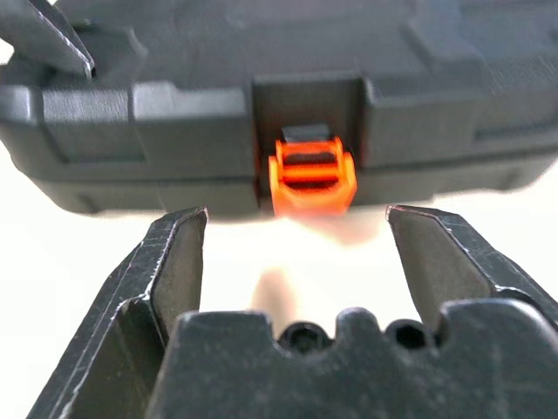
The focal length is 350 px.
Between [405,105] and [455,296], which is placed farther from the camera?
[405,105]

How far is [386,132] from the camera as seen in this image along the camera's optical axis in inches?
4.81

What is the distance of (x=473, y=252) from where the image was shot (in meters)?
0.066

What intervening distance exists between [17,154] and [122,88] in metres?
0.048

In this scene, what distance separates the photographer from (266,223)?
150 mm

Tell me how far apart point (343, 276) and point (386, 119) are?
6.0 centimetres

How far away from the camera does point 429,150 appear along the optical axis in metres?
0.130

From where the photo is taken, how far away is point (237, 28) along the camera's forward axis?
0.145m

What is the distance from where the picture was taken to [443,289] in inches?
2.94

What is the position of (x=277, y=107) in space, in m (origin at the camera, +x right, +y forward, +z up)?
(0.001, 0.123, 0.036)

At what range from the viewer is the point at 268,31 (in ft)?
0.465

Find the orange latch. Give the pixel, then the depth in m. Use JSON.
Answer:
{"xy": [311, 174], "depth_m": 0.123}

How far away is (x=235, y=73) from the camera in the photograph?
12.1 cm

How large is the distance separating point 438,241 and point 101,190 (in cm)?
12.3

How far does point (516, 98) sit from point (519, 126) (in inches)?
0.61

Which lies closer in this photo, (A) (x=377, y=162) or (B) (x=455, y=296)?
(B) (x=455, y=296)

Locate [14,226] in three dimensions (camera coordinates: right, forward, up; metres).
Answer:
(-0.114, 0.148, -0.008)

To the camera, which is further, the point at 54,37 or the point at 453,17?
the point at 453,17
